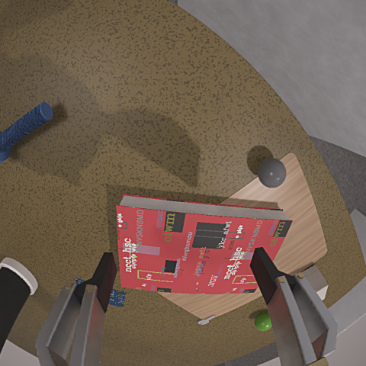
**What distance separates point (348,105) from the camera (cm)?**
42.9 cm

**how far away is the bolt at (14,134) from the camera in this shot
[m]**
0.138 m

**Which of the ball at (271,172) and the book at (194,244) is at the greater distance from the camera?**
the book

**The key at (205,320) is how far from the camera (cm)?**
30.3 cm

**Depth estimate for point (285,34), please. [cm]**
40.5 cm

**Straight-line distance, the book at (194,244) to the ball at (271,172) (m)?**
0.105 m

